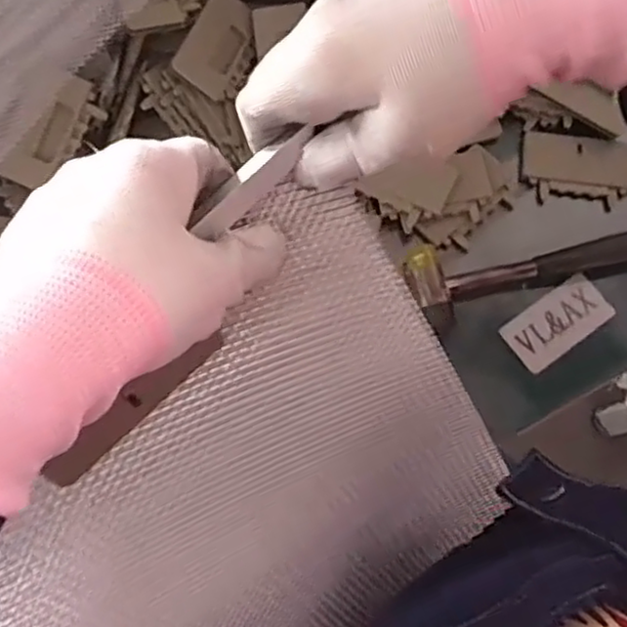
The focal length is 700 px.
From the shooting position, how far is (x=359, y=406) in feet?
1.31

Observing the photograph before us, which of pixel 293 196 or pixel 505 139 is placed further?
pixel 505 139

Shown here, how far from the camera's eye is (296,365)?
15.34 inches

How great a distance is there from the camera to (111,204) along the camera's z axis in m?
0.22

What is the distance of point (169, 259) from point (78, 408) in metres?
0.05

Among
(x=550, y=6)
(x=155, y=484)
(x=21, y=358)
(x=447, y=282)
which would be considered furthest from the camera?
(x=447, y=282)

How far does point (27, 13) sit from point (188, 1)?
0.11 m

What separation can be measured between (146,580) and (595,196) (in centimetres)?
40.9

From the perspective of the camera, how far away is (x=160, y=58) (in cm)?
51.0

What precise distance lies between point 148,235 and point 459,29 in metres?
0.13

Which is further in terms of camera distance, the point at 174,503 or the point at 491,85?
the point at 174,503

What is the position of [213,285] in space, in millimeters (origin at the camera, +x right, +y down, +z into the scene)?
(-34, -10, 236)

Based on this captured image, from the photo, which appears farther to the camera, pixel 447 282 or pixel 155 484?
pixel 447 282

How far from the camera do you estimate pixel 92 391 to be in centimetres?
20.7

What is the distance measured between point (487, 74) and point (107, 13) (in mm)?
352

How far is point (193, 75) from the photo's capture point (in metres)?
0.48

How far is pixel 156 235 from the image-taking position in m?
0.22

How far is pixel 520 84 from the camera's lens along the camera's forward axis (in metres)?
0.24

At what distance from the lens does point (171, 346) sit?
226 millimetres

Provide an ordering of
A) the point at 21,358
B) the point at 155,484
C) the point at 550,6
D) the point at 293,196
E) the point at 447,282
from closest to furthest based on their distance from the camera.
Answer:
the point at 21,358 < the point at 550,6 < the point at 293,196 < the point at 155,484 < the point at 447,282

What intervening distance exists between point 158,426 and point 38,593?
0.09 metres

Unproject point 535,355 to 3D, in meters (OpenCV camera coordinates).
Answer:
(0.159, 0.029, 0.500)

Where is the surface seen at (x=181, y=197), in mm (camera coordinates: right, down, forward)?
(-46, -41, 242)
